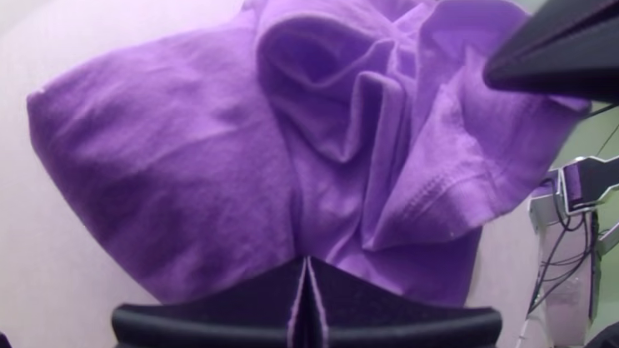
Q: So which is further, the point at (69,77) or the point at (494,285)?
A: The point at (494,285).
Q: Straight-line distance, the point at (69,77) to the point at (187,129)?
A: About 45 millimetres.
Q: Give the depth of the point at (538,125) relative to the camera.
A: About 78 millimetres.
Q: Which is closer: the point at (106,105), the point at (278,183)?
A: The point at (106,105).
Q: Please compute the straight-line distance between the point at (278,183) and the point at (494,285).
A: About 306 millimetres.
